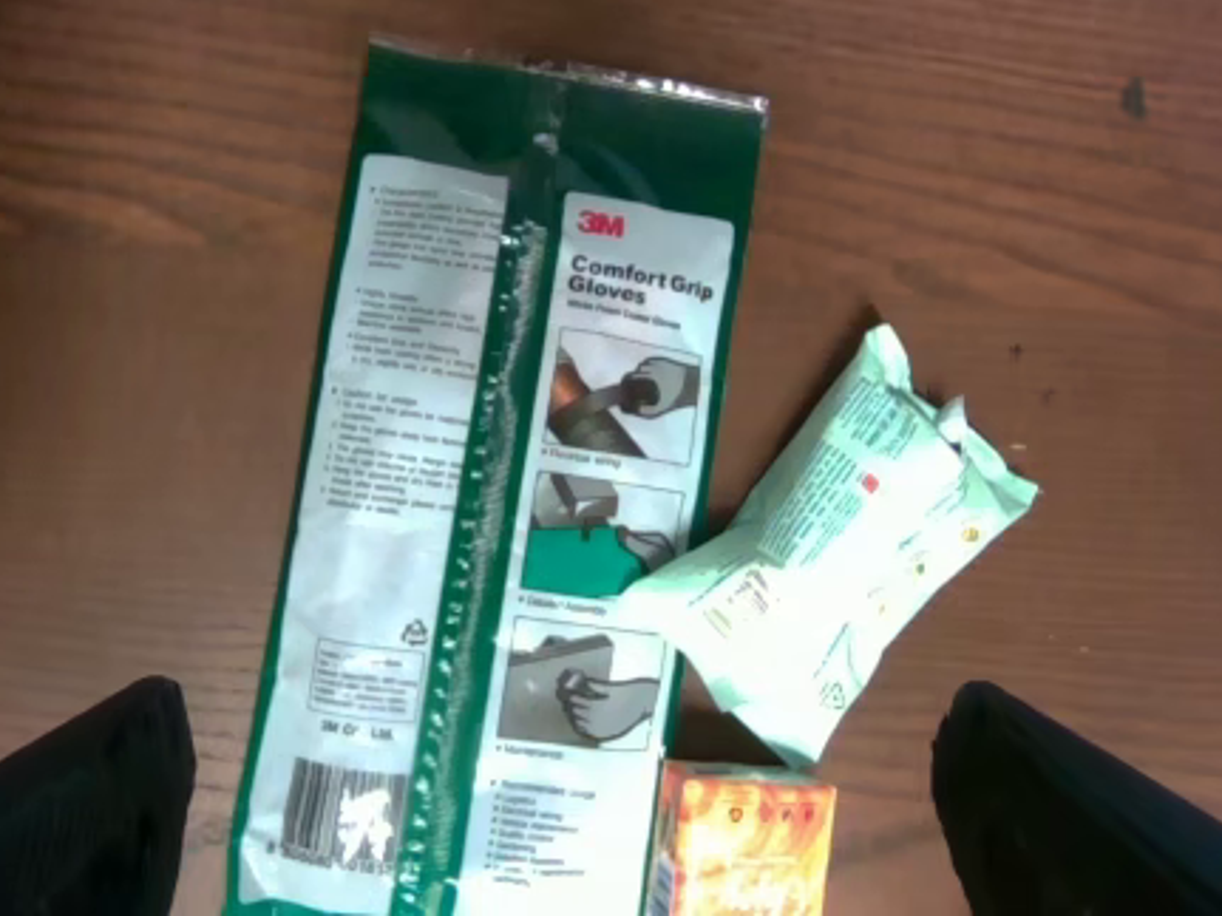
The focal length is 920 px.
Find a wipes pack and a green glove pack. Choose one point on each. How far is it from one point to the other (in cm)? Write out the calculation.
Wipes pack: at (849, 548), depth ≈ 28.5 cm
Green glove pack: at (491, 435), depth ≈ 29.4 cm
Offset in the image plane ≈ 11.6 cm
Depth offset = 29.4 - 28.5 = 0.9 cm
Straight-line distance = √(offset in the image plane² + depth offset²) = √(11.6² + 0.9²) = 11.6 cm
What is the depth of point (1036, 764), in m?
0.074
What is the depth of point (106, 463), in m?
0.294
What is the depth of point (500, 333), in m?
0.298
